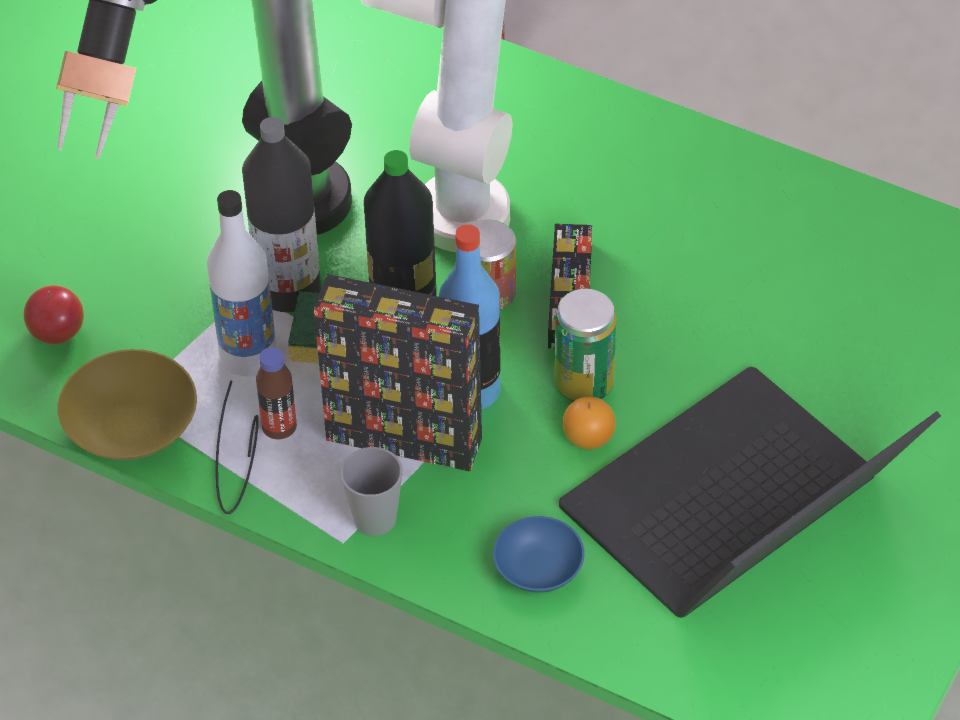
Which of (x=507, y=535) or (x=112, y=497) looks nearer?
(x=507, y=535)

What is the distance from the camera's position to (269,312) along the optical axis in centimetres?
360.8

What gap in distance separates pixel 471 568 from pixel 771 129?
179.4cm

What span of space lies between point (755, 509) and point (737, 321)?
32.0cm

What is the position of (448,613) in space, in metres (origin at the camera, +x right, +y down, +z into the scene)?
(-0.039, 0.310, 3.428)

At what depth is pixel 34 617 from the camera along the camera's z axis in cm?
439.4

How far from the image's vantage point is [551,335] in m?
3.67

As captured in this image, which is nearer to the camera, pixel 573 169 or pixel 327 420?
pixel 327 420

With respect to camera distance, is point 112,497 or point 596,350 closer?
point 596,350

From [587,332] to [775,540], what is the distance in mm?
392

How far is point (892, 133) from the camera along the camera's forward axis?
5.03 m

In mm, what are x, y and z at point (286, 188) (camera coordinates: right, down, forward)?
(-246, -218, 3558)

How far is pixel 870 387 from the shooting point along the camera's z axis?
364.4cm

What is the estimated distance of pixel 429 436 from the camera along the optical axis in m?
3.53

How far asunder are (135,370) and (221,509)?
245 millimetres

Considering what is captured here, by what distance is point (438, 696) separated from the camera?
14.075 feet

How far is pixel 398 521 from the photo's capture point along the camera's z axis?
3518 mm
